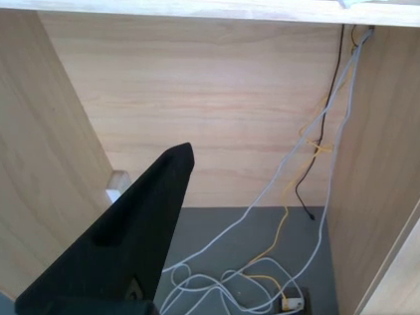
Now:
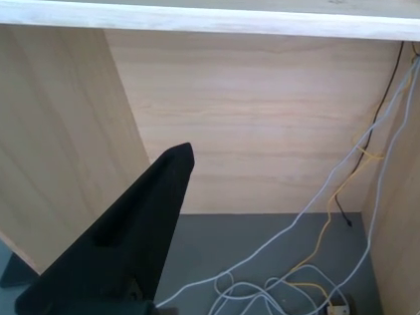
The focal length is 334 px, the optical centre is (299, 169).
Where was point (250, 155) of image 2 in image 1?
[205, 147]
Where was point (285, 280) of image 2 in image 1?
[241, 272]
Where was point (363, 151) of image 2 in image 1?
[314, 143]
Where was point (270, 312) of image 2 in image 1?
[224, 304]
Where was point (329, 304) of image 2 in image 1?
[283, 296]
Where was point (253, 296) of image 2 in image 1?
[208, 288]
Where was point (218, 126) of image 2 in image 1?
[169, 117]
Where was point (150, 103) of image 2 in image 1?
[98, 94]
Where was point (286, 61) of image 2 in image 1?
[228, 52]
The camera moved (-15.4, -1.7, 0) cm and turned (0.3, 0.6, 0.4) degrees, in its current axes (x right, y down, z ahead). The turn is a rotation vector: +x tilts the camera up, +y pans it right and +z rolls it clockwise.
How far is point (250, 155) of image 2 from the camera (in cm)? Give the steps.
Match in image 1: (205, 147)
Lens distortion: small
Without the rotation = (205, 147) rotated by (-0.3, -0.6, -0.4) degrees = (201, 149)
Shift in x = 201 - 250 = -49 px
Pixels from centre = 201 - 299 = -98 px
Depth = (focal length × move right - pixels from centre × move ahead) / shift = (334 × (-15.4) - (-98) × 0) / (-49) = (-5143.6 - 0) / (-49) = -5143.6 / (-49) = 105.0 cm
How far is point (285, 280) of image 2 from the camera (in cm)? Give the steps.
Match in image 1: (241, 272)
Lens distortion: small
Without the rotation = (241, 272) rotated by (-0.3, -0.6, -0.4) degrees = (238, 275)
Shift in x = 238 - 285 = -47 px
Pixels from centre = 238 - 299 = -61 px
Depth = (focal length × move right - pixels from centre × move ahead) / shift = (334 × (-15.4) - (-61) × 0) / (-47) = (-5143.6 - 0) / (-47) = -5143.6 / (-47) = 109.4 cm
